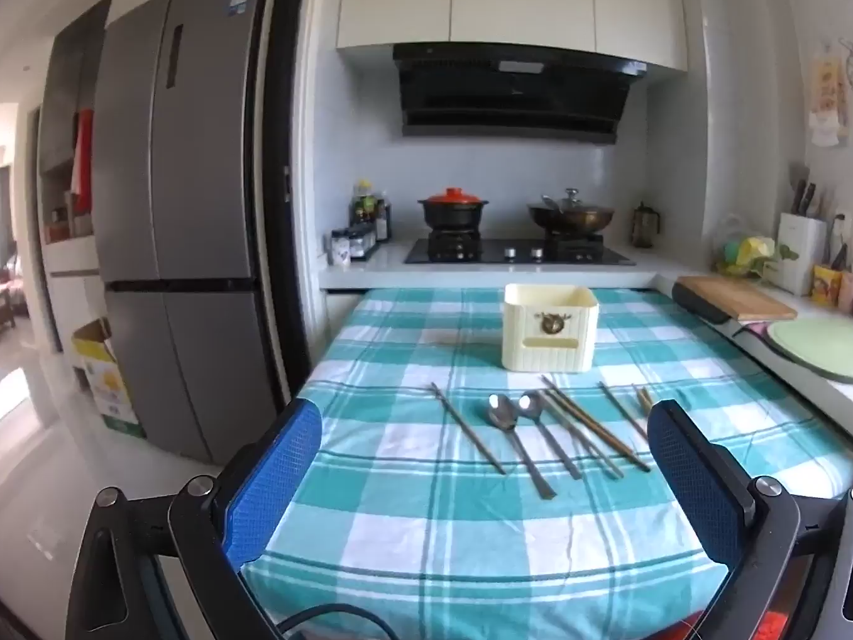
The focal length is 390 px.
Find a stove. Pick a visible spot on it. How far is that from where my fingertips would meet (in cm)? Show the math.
Where the fingertips would meet: pixel (481, 393), depth ≈ 13.1 cm
Stove: pixel (445, 248), depth ≈ 131.6 cm
Forward = object depth − fingertip depth = 131.6 − 13.1 = 118.5 cm
Right of the fingertips ≈ -12.4 cm
Down from the fingertips ≈ -18.2 cm
Distance = √(forward² + right² + down²) = √(118.5² + (-12.4)² + (-18.2)²) = 120.5 cm
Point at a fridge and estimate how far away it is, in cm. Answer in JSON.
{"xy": [173, 220], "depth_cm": 93.7}
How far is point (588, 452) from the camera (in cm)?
46.1
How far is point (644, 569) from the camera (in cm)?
27.6
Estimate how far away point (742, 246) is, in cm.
103.0
